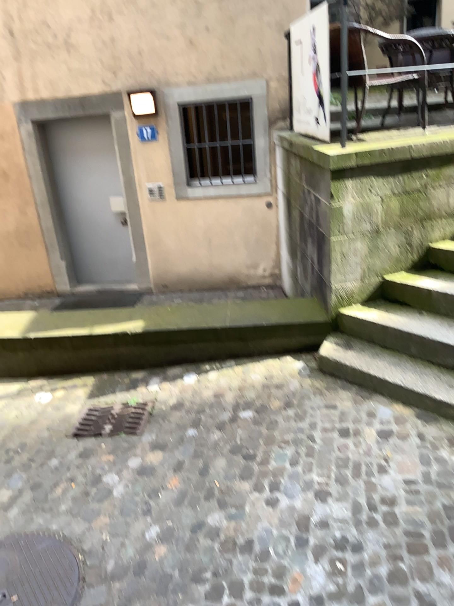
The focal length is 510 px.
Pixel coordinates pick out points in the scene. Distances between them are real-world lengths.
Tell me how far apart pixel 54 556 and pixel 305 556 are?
3.79 feet

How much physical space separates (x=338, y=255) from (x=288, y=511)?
6.05 ft

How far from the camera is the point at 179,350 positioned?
12.8ft

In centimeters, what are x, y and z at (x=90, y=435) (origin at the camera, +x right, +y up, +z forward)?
(-87, -88, 321)

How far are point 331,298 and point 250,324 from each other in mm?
634

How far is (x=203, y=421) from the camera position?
3201 mm

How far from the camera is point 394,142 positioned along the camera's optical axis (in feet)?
11.2

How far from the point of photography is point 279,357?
3.77 m

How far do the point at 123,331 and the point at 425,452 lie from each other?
229 cm

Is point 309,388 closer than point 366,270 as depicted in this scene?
Yes

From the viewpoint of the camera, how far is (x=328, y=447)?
2809 millimetres

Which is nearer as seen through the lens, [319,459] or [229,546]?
[229,546]

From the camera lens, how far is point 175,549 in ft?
7.58

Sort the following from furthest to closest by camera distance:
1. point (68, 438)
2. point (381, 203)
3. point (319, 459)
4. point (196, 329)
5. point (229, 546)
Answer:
point (196, 329)
point (381, 203)
point (68, 438)
point (319, 459)
point (229, 546)

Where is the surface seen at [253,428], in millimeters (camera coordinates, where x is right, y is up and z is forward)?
(164, -799, 3062)

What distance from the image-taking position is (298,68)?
3814 millimetres

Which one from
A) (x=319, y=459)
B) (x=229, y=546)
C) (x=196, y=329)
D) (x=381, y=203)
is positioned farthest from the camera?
(x=196, y=329)

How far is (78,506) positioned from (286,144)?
9.51 feet

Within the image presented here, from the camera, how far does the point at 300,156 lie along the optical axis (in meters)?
3.77

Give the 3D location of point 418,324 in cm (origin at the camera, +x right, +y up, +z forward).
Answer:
(129, -19, 339)

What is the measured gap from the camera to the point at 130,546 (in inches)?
92.7

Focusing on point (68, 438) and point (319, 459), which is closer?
point (319, 459)

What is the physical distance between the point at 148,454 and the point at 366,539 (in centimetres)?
132
